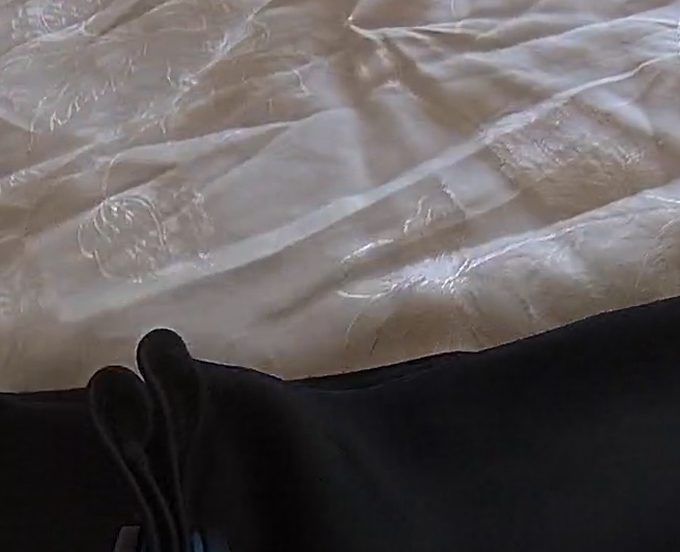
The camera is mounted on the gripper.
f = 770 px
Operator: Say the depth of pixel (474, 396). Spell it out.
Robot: twenty-one centimetres
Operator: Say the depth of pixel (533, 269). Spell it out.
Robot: twenty-four centimetres
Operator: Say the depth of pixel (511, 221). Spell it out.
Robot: twenty-six centimetres
